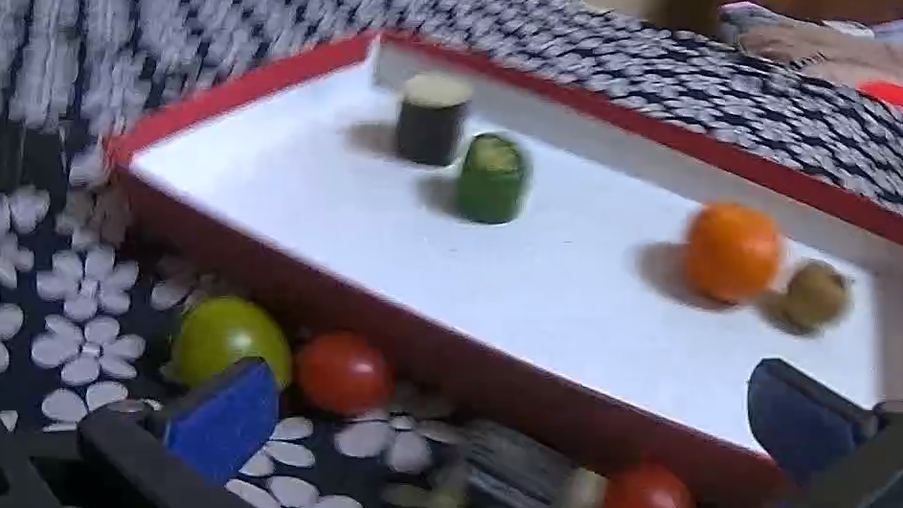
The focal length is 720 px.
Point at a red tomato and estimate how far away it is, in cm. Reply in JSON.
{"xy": [343, 369], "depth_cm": 19.8}
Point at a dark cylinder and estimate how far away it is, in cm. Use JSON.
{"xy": [431, 118], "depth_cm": 32.1}
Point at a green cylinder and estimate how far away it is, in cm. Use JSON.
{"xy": [493, 177], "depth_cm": 29.6}
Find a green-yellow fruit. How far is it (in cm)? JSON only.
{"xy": [225, 335], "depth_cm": 18.9}
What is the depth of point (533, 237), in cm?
30.2
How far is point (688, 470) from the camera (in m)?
0.184
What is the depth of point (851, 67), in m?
1.023
